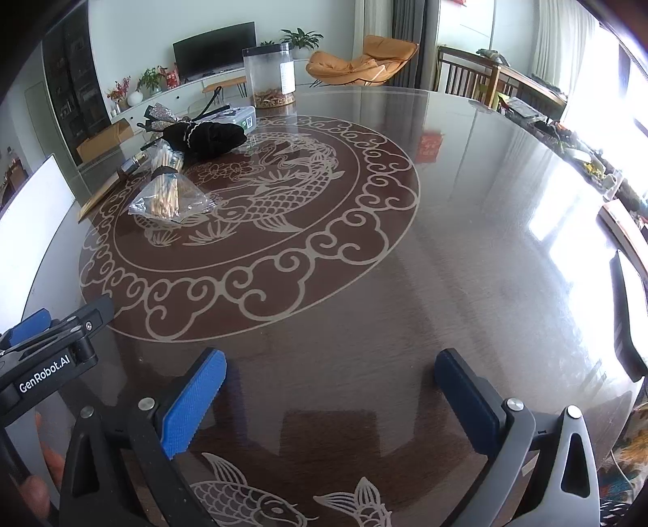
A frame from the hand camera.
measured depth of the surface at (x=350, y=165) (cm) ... 19
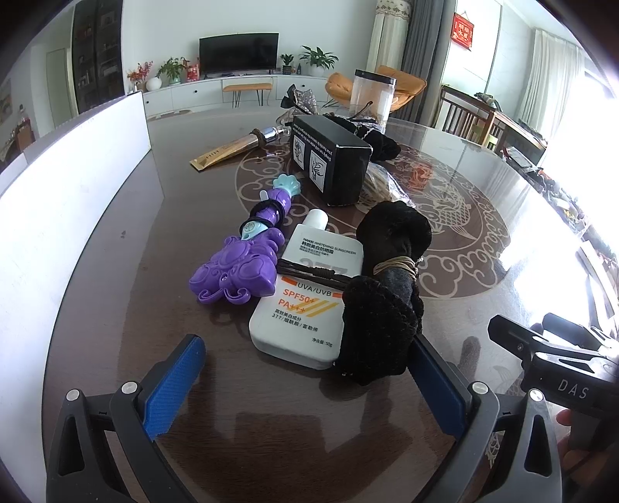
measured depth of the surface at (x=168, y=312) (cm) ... 12
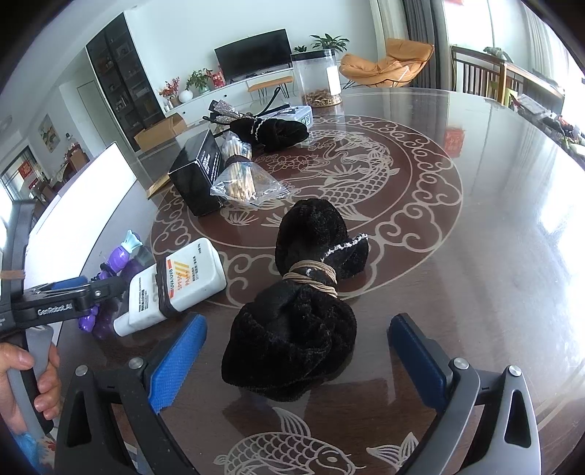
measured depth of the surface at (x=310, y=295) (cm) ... 9
